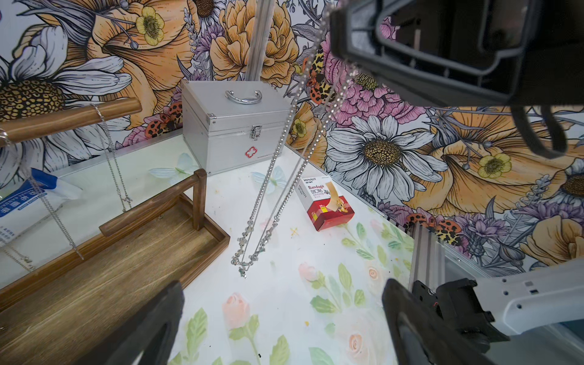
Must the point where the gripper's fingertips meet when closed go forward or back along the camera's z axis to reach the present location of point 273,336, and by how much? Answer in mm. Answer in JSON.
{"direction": "forward", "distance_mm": 246}

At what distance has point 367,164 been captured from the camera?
67.4cm

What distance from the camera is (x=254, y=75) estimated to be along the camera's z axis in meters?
0.751

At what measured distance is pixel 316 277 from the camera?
0.432 m

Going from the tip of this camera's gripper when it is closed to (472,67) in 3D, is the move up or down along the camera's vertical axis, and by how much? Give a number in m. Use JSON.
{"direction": "up", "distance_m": 0.096}

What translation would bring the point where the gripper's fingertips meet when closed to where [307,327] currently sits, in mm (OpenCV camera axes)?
(39, 201, 270)

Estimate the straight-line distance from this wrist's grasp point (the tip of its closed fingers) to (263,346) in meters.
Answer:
0.312

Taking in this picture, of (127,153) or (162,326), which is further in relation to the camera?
(127,153)

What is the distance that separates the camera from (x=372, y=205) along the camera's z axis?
2.278 ft

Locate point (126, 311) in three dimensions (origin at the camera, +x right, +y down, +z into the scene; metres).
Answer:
(-0.238, 0.188, 0.305)

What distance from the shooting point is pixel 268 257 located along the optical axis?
0.430 meters

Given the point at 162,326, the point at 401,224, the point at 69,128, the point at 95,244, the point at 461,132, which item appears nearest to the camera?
the point at 162,326

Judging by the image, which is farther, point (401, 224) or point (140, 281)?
point (401, 224)

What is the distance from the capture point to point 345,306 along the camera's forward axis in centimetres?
41.1

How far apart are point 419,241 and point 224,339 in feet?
1.885

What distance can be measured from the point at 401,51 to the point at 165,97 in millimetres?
607

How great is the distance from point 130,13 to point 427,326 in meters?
0.586

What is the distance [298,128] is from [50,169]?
2.141 ft

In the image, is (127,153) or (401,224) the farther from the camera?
(401,224)

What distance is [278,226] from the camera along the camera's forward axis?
0.491 metres

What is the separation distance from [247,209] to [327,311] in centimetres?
26.3

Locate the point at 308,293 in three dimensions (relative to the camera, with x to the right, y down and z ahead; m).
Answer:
(0.045, 0.216, 0.405)

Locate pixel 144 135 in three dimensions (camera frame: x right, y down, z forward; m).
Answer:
(-0.384, -0.104, 0.559)

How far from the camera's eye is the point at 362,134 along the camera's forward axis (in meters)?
0.645

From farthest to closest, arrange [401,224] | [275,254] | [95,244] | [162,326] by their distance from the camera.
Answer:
1. [401,224]
2. [275,254]
3. [95,244]
4. [162,326]

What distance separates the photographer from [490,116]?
18.49 inches

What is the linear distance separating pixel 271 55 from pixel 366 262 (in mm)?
664
